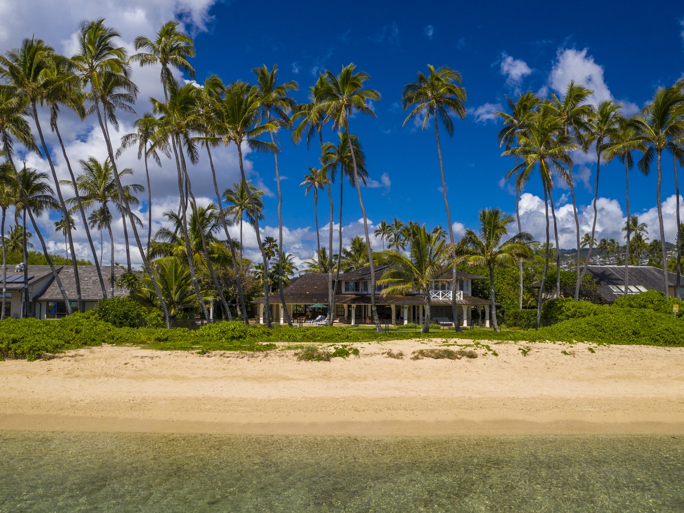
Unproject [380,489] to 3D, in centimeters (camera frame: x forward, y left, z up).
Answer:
(724, -62, -370)

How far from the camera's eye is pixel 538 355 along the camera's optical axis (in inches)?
604

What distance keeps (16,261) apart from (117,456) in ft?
230

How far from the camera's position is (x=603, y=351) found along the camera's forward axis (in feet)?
53.0

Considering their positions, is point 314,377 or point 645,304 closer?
point 314,377

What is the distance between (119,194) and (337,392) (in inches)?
900

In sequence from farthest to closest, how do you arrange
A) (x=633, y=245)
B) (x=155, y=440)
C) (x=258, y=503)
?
1. (x=633, y=245)
2. (x=155, y=440)
3. (x=258, y=503)

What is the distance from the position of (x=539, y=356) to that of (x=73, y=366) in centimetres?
1486

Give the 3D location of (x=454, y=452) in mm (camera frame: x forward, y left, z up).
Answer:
(8613, -2148, -3741)

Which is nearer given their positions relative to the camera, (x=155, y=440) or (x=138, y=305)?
(x=155, y=440)

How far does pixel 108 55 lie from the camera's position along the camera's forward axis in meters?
23.5

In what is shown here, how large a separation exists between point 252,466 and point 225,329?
11930mm

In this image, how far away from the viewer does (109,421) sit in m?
10.5

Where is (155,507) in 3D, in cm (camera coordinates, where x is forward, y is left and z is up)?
(689, 273, -369)

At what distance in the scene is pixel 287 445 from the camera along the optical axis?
30.0 feet

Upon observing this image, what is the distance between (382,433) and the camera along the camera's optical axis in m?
9.65

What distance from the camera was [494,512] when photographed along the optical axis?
6547mm

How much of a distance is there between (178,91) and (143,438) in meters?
20.0

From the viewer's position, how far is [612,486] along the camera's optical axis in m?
7.28

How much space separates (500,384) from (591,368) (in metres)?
3.88

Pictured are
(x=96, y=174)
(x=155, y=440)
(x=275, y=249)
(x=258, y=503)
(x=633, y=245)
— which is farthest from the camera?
(x=633, y=245)

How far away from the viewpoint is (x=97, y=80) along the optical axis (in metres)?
23.0
